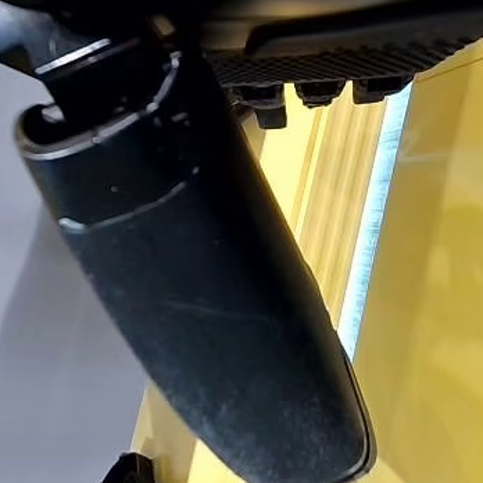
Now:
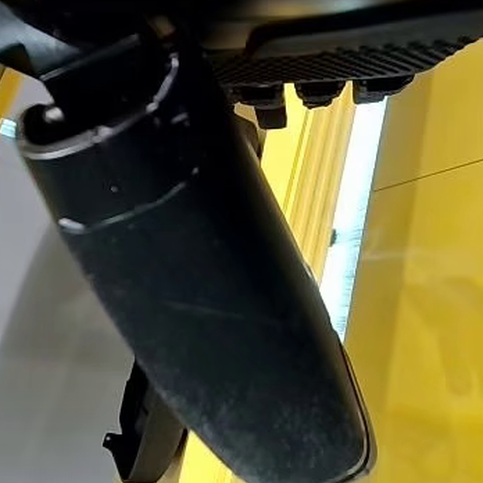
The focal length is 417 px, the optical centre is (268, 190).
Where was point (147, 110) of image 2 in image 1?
on the gripper
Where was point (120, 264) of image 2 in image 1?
on the gripper
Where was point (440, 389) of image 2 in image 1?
out of view
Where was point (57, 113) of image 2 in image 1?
on the gripper
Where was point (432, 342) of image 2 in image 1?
[480, 243]
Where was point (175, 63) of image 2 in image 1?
on the gripper
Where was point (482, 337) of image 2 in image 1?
out of view
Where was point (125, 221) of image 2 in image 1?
on the gripper
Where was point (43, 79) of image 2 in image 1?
on the gripper
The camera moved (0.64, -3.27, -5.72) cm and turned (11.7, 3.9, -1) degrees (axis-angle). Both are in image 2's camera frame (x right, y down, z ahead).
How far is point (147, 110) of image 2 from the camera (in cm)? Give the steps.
In image 1: it moves with the camera, so can't triangulate
Depth by eye ≈ 5.7 cm
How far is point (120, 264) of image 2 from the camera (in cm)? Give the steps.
In image 1: it moves with the camera, so can't triangulate
Depth by eye ≈ 6.3 cm
